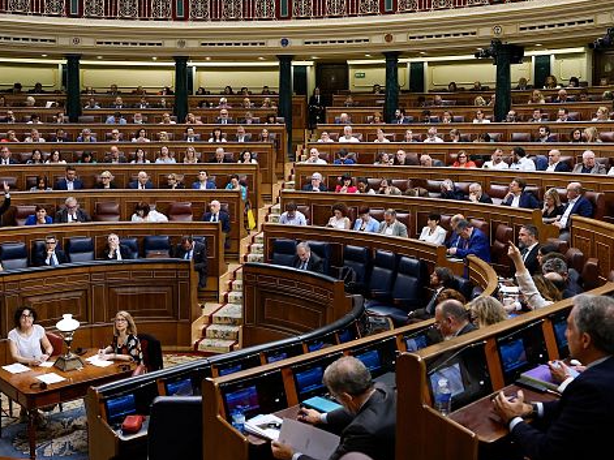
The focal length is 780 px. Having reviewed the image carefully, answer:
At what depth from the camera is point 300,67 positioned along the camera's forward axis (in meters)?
20.4

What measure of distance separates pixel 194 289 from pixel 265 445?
5599 mm

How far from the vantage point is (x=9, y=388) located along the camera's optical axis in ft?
19.2

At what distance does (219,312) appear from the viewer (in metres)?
9.20

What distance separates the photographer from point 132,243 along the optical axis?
9.32 meters

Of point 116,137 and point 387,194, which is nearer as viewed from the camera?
point 387,194

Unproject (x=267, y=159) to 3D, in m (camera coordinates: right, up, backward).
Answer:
(-0.68, 1.22, -13.54)

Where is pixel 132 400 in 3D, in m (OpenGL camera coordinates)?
(-1.05, -1.03, -4.66)

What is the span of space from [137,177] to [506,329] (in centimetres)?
887

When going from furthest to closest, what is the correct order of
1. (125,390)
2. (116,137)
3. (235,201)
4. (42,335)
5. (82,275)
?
(116,137) > (235,201) > (82,275) > (42,335) > (125,390)

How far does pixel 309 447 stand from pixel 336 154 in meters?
9.62

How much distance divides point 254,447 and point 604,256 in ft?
14.1

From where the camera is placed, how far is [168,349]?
8.72 m

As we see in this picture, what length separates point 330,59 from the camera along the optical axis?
66.3 ft

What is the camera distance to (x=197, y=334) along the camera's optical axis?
8.88 meters

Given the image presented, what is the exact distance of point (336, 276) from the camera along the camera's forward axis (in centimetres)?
872

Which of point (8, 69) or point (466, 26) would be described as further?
point (8, 69)

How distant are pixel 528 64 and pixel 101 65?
1092cm

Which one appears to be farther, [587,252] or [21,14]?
[21,14]

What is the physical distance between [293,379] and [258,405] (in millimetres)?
264

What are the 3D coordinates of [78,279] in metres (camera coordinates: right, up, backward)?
(-2.49, -0.54, -8.42)

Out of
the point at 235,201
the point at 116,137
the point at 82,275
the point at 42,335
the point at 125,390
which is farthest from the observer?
the point at 116,137

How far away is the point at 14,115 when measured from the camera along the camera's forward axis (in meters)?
16.1
